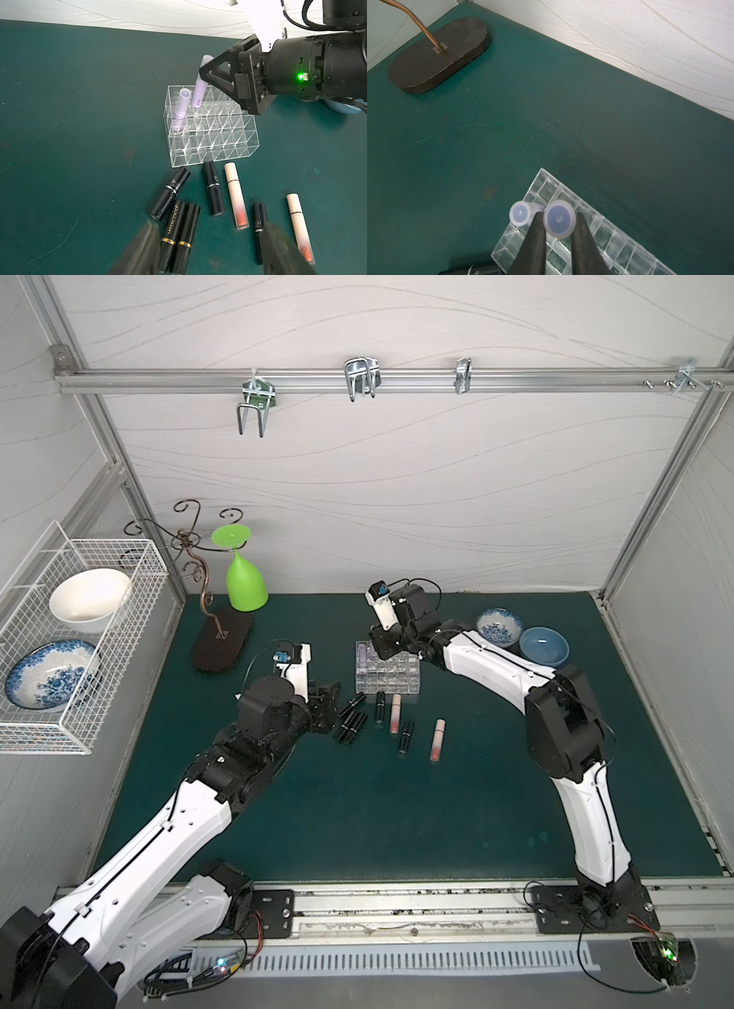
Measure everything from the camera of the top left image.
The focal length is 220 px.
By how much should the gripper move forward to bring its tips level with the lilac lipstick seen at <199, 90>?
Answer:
Approx. 0.213 meters.
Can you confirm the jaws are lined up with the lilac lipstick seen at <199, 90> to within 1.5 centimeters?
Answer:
No.
